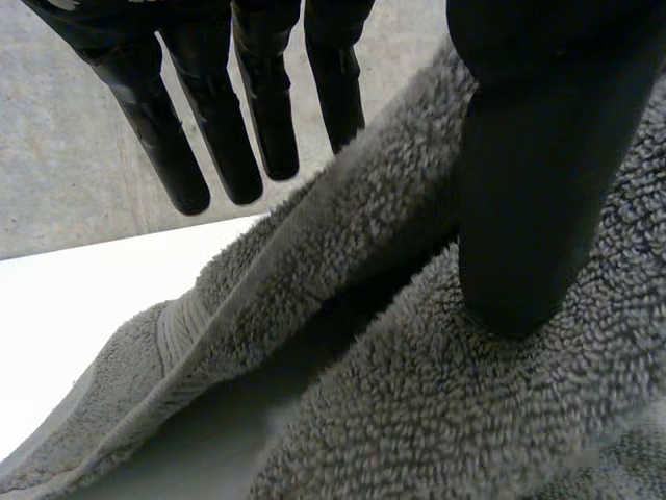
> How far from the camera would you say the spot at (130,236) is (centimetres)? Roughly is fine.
That's 62 centimetres.
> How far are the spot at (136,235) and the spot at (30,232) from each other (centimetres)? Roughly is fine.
It comes to 13 centimetres.
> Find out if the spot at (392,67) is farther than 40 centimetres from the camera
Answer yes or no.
yes
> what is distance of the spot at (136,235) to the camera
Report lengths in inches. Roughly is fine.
The camera is 25 inches from the spot at (136,235).
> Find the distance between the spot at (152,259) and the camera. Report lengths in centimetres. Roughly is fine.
The camera is 52 centimetres from the spot at (152,259).
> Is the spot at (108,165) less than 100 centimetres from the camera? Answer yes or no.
yes
